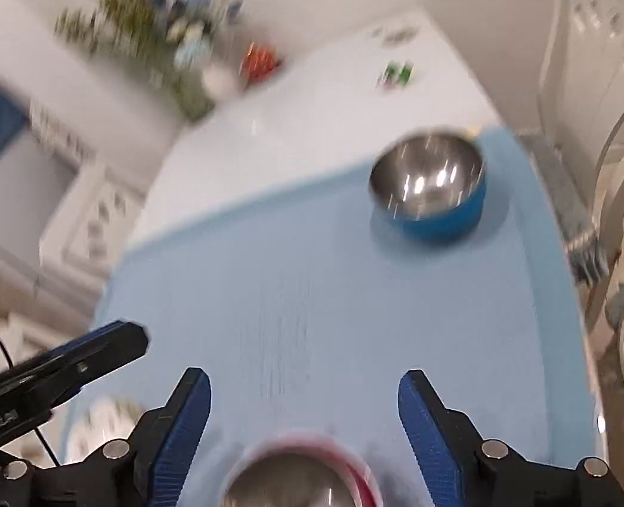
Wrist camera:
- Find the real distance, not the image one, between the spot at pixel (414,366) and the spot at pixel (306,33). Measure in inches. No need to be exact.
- approximately 36 in
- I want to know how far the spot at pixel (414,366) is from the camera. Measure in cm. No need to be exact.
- approximately 30 cm
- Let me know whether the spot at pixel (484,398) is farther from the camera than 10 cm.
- yep
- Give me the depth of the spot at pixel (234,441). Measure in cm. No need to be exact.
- approximately 34 cm
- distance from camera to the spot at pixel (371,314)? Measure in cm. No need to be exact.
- approximately 35 cm
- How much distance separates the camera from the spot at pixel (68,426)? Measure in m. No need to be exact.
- approximately 0.49 m
